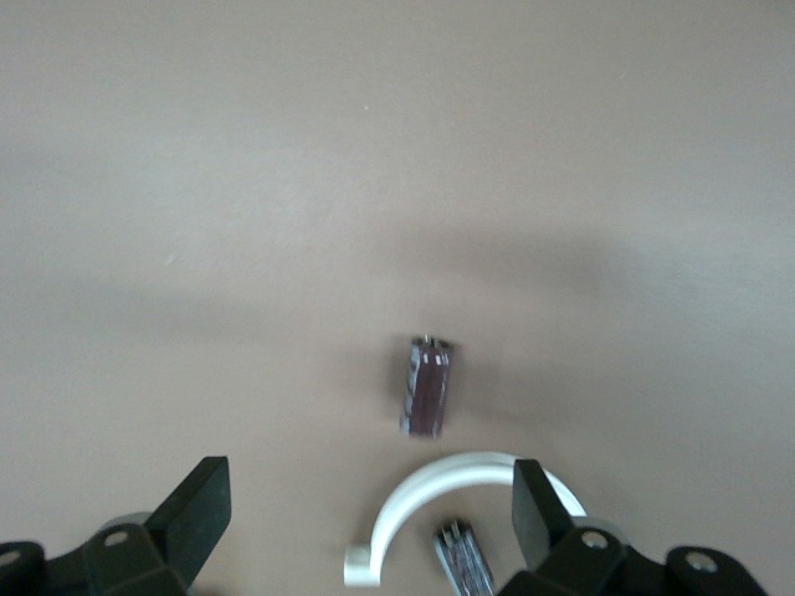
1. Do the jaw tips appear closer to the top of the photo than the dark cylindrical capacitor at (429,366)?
No
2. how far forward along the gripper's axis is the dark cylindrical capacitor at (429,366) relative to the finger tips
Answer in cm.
14.6 cm
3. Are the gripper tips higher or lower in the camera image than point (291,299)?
Lower
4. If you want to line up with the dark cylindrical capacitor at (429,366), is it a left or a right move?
Right
